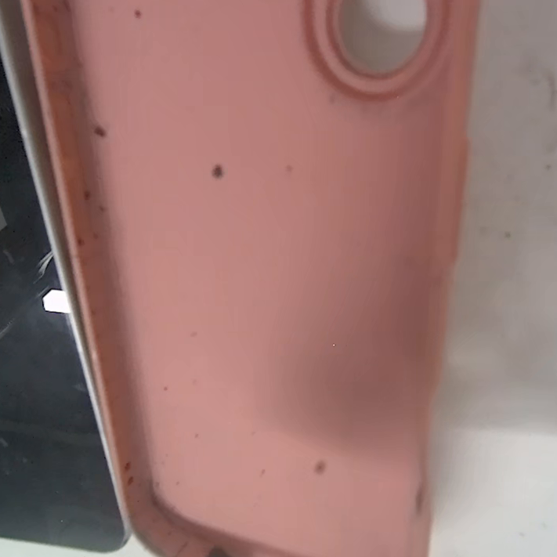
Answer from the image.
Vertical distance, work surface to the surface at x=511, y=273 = 0.0 inches.
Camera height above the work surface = 3.9 inches.
